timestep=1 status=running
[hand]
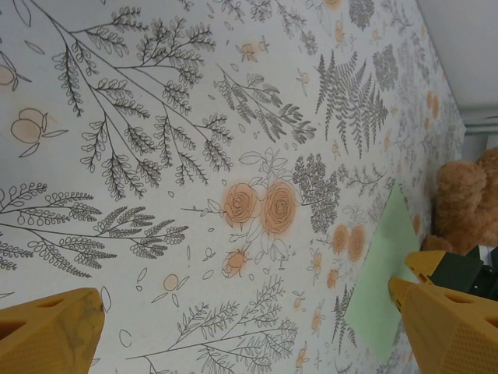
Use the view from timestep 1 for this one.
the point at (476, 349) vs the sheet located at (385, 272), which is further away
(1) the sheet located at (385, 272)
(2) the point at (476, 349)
1
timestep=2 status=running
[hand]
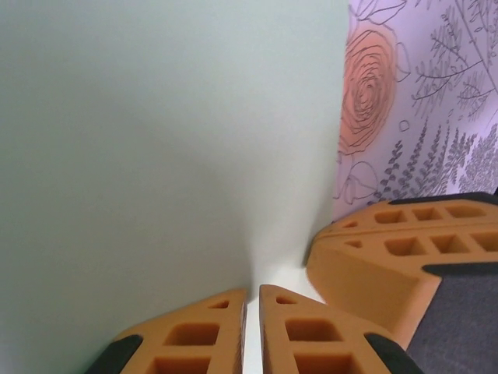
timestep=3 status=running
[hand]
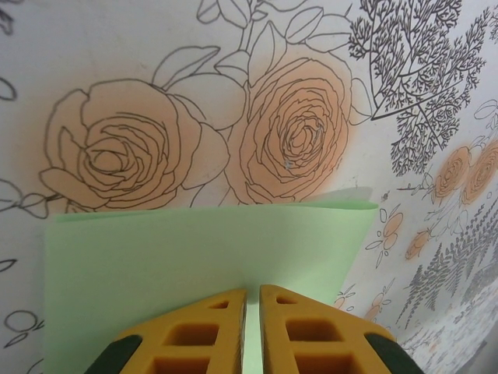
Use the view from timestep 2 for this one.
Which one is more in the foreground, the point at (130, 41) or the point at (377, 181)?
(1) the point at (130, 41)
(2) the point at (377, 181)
1
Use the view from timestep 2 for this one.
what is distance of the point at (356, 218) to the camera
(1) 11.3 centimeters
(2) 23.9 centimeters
1
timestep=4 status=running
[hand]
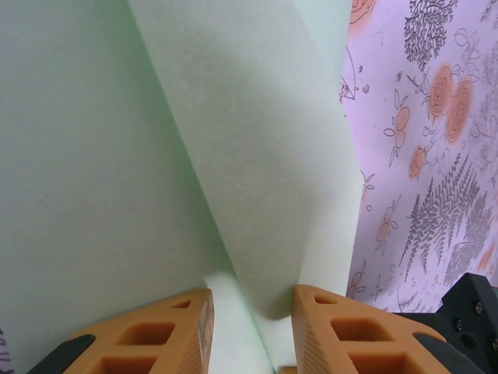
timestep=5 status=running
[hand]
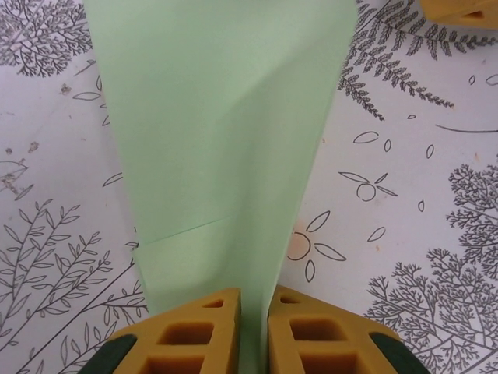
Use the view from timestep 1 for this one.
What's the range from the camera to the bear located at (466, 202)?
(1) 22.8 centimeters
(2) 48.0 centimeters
2
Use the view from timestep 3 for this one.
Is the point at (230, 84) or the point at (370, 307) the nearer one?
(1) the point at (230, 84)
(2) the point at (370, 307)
1
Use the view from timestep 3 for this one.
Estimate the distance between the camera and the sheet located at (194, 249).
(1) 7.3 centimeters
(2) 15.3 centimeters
1
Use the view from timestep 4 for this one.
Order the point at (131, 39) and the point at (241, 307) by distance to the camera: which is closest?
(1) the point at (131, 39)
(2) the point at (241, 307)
1
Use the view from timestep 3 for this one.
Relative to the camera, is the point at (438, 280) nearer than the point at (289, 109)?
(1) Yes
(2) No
2
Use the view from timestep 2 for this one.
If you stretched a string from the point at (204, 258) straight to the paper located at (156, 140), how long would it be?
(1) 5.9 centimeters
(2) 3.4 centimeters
2
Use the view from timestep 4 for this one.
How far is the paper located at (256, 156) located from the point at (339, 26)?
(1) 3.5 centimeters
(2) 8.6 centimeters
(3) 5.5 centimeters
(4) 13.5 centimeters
3
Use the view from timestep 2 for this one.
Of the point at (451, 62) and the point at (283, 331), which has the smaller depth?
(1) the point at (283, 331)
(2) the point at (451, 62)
1
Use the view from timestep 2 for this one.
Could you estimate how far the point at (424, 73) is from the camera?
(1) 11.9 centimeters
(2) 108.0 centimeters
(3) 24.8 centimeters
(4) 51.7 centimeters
1
